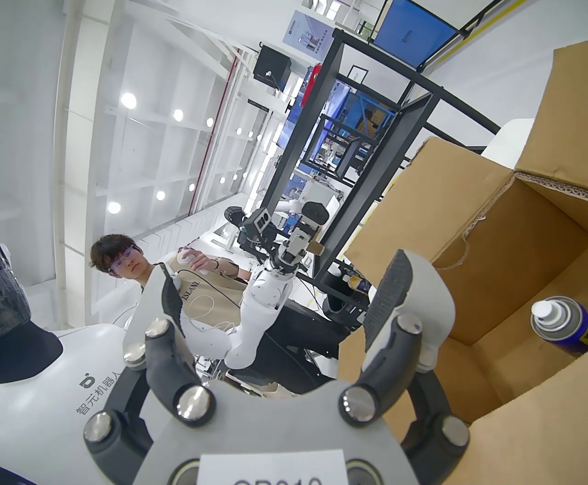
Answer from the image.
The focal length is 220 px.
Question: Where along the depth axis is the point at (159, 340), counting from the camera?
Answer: Maybe 7.5 cm.

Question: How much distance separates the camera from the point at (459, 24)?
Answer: 224.7 cm, roughly.

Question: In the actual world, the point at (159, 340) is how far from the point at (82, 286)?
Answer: The distance is about 438.1 cm.

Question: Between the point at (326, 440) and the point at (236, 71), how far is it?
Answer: 598.1 cm

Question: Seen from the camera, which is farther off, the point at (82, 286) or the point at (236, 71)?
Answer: The point at (236, 71) sits farther back.

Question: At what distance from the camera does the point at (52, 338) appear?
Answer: That's 36.4 cm.

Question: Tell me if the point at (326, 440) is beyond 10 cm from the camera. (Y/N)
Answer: N

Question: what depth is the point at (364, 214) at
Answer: It's 78.4 cm away.

